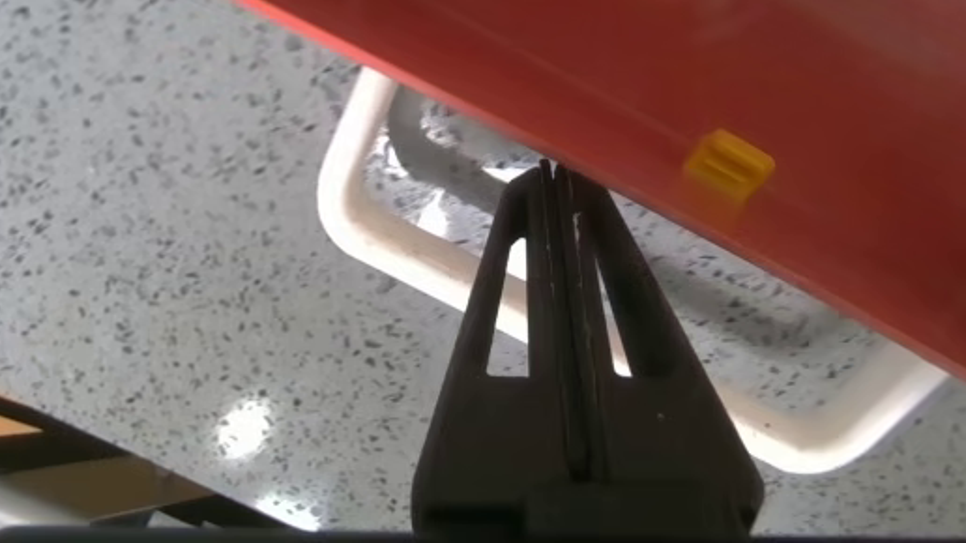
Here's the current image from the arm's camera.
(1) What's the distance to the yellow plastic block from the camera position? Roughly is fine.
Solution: around 15 cm
